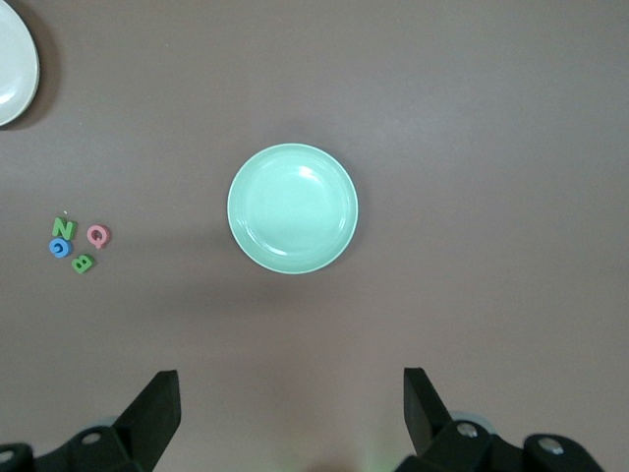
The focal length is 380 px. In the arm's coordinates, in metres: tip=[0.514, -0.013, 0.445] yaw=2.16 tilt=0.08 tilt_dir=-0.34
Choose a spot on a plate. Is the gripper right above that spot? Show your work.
Plate: at (291, 201)
Spot straight below the gripper: (323, 230)
Error right in the picture: about -0.050 m
Error up in the picture: about 0.046 m
Picture right, in the arm's axes = (cos(yaw), sin(yaw)) = (cos(2.16), sin(2.16)) = (-0.556, 0.831)
Picture up, in the arm's axes = (-sin(yaw), cos(yaw)) = (-0.831, -0.556)
Move = error right * picture right + error up * picture up = -0.050 * (-0.556, 0.831) + 0.046 * (-0.831, -0.556) = (-0.010, -0.067) m
Target = tip + move = (0.514, -0.013) + (-0.010, -0.067) = (0.504, -0.080) m
Distance to move = sqrt((-0.010)^2 + (-0.067)^2) = 0.068 m
Lined up (within 0.02 m)? 0.068 >= 0.02, so no
